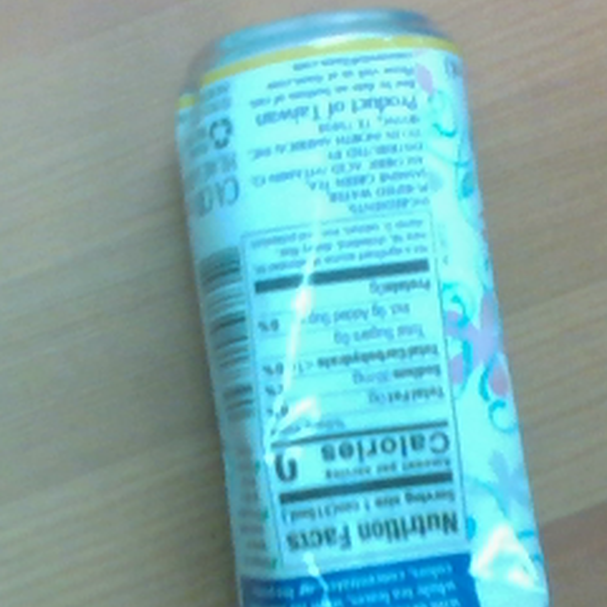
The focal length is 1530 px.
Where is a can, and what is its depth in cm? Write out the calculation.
Position in the image: (393, 570)
Opposite edges: (222, 447), (513, 408)
Span in pixels = sqrt((513 - 222)^2 + (447 - 408)^2) = 294 px
Actual span: about 5.1 cm
Distance from the camera = focal length * actual span / span in pixels = 1530 * 5.1 / 294 = 26.5 cm
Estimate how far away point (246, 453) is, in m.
0.268
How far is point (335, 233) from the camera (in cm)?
26.1
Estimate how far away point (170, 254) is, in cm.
31.2
